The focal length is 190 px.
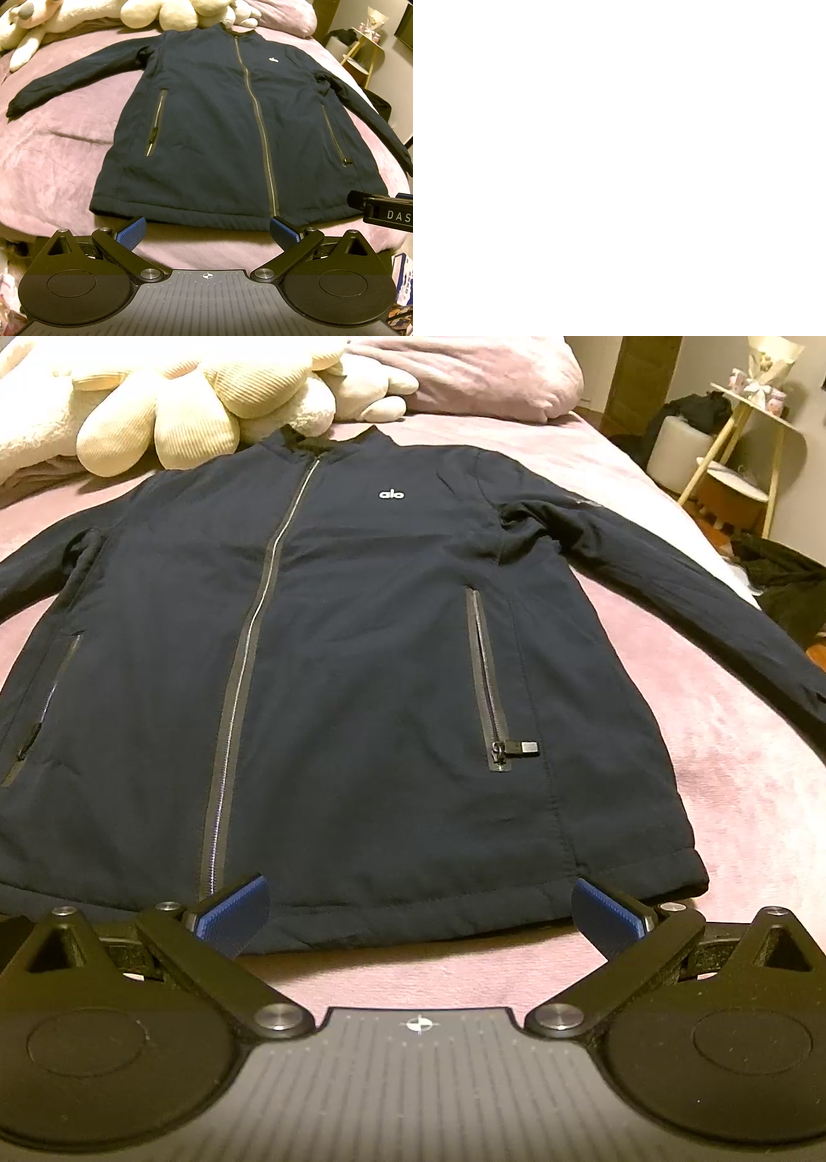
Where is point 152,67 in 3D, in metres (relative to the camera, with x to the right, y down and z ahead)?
(-0.117, -0.228, 0.367)

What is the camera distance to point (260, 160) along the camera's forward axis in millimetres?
290

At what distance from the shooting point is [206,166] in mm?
267

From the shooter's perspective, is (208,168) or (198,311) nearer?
(198,311)

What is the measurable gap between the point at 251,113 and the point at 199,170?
0.529ft

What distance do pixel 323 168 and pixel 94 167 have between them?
391 millimetres

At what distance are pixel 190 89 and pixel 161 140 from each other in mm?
141

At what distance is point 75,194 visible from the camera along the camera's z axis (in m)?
0.250

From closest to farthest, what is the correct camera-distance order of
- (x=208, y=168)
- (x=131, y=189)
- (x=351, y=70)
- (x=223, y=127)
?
(x=131, y=189) < (x=208, y=168) < (x=223, y=127) < (x=351, y=70)

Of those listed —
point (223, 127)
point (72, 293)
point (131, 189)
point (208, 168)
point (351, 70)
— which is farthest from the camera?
point (351, 70)

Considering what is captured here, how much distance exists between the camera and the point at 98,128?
1.008 feet

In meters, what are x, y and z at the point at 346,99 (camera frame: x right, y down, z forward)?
(0.425, -0.218, 0.436)

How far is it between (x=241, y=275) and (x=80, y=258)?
0.211 feet

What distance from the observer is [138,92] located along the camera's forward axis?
1.064ft

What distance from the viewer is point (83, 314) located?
0.112ft

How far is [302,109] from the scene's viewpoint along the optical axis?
357 mm

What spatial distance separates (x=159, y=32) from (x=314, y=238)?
2.698ft

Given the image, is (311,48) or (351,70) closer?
(311,48)

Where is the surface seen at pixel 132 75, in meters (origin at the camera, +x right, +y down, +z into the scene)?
(-0.179, -0.235, 0.406)

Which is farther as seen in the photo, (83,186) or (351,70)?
(351,70)

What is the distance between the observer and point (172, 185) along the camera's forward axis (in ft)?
0.803

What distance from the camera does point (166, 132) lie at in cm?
29.3

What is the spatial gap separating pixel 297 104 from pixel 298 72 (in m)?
0.210
